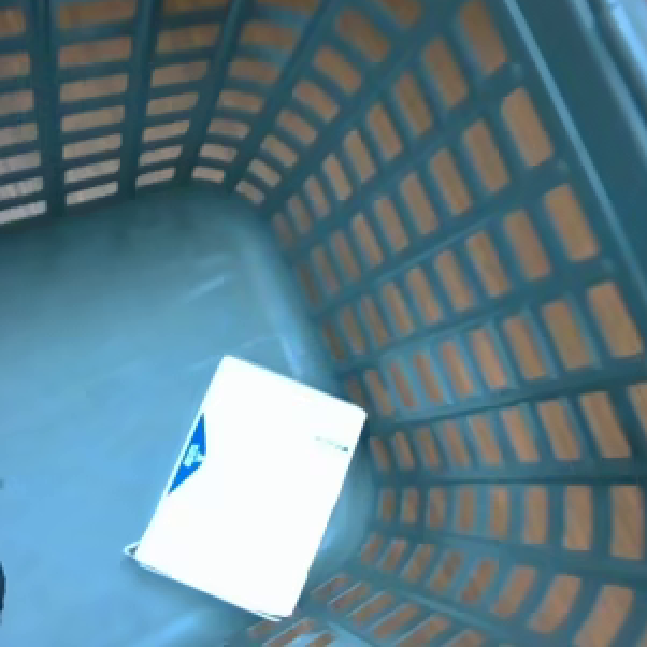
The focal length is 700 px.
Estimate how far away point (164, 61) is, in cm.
27.3
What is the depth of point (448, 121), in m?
0.258
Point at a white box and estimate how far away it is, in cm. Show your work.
Location: (239, 519)
Endpoints: (207, 591), (291, 382)
Apparent size = sqrt((291 - 207)^2 + (591 - 382)^2) = 225 px
True size ≈ 10.7 cm
Distance from the camera = focal length * true size / apparent size = 700 * 10.7 / 225 = 33.3 cm
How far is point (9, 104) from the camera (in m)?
0.256
